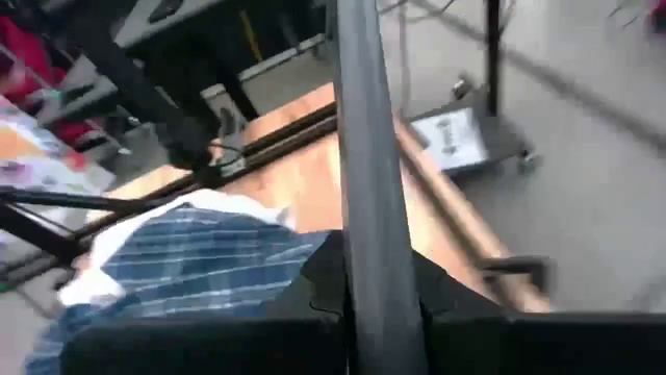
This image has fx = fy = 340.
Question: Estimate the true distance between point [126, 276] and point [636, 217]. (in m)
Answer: 1.46

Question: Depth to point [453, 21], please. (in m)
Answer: 2.28

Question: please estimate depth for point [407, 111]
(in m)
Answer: 1.80

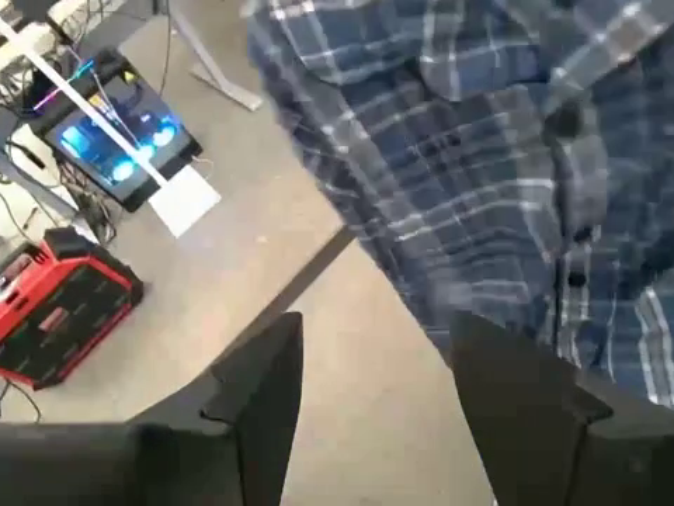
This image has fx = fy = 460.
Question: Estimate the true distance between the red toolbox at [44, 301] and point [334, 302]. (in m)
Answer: 0.94

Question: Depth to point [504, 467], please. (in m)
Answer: 0.08

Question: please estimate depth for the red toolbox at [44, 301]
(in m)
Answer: 1.46

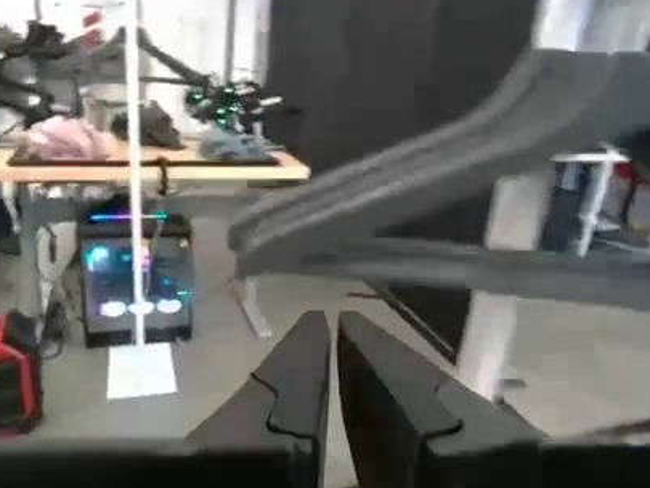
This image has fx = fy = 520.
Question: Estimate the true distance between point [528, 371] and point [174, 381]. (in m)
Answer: 1.45

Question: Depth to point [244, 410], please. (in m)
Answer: 0.06

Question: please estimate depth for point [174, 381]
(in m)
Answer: 1.93

